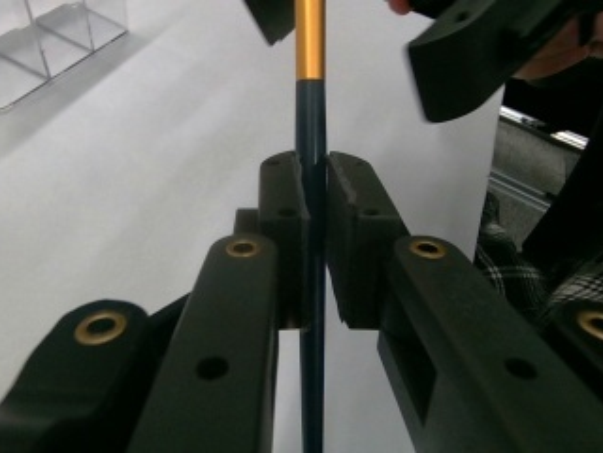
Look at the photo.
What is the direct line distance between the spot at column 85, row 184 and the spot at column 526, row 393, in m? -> 0.239 metres
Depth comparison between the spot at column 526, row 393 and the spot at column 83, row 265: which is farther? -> the spot at column 83, row 265
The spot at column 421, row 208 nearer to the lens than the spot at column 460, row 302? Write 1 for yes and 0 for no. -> 0
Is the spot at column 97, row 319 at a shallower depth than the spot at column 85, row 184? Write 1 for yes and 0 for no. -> 1
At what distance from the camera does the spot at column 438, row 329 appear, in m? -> 0.061 metres
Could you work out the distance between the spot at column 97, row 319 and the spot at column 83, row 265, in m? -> 0.161 metres
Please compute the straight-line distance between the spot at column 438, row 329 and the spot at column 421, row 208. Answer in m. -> 0.228 metres
